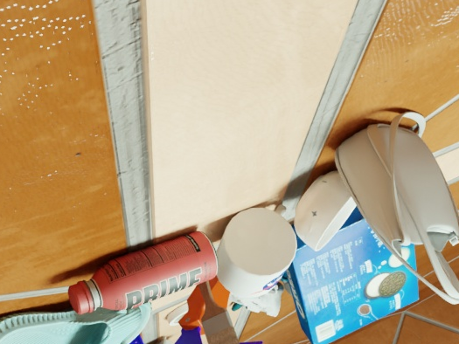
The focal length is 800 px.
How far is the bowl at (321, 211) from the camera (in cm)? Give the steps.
Edges: (346, 184), (298, 236)
Actual span ≈ 9.0 cm
Span in the image = √((346 − 298)² + (236 − 184)²) = 71 px
Distance from the camera = focal length × actual span / span in the image = 800 × 9.0 / 71 = 101.4 cm
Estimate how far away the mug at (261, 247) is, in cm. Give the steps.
Edges: (252, 207), (252, 297)
Actual span ≈ 11.6 cm
Span in the image = 297 − 207 = 90 px
Distance from the camera = focal length × actual span / span in the image = 800 × 11.6 / 90 = 103.1 cm
